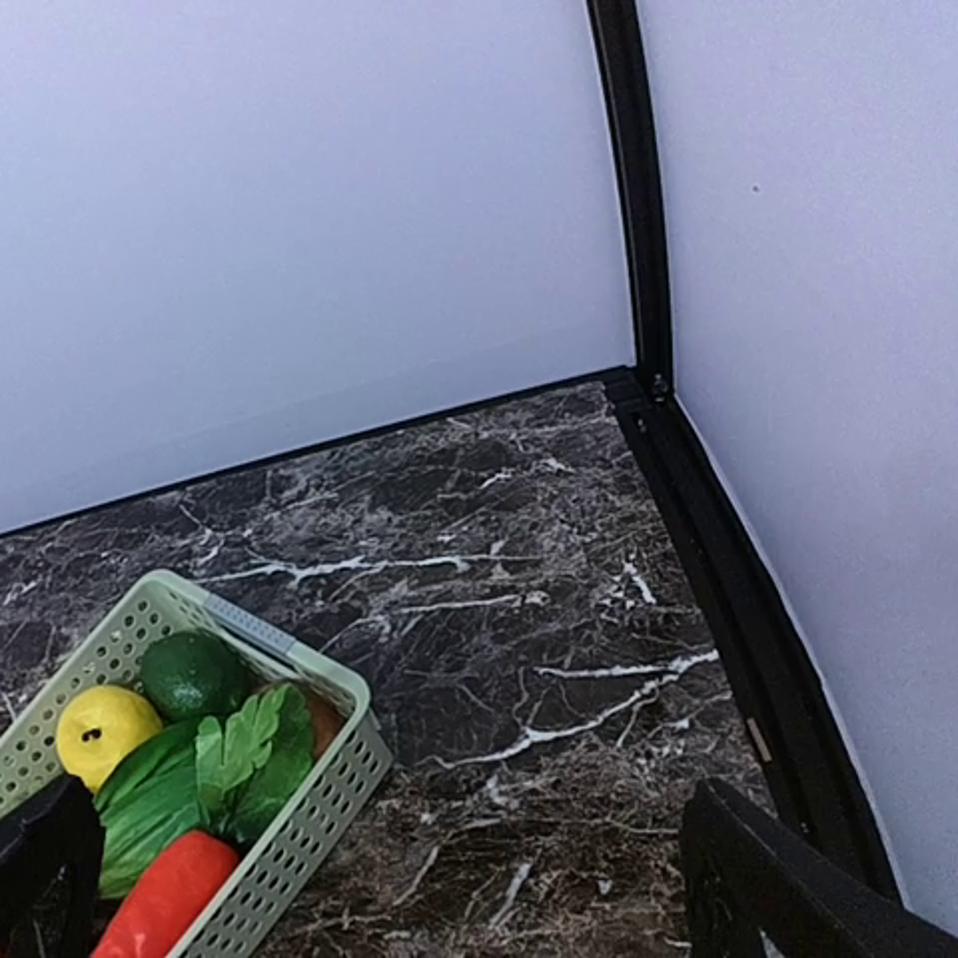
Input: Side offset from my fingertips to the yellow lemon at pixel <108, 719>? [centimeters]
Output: left by 17.8 cm
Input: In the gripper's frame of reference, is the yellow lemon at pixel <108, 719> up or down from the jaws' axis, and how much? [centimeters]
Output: down by 21.7 cm
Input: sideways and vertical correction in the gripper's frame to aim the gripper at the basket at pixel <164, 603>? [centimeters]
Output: left by 16.3 cm / down by 19.4 cm
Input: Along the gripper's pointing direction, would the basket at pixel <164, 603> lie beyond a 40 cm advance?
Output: no
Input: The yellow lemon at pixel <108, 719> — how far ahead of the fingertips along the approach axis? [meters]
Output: 0.224 m
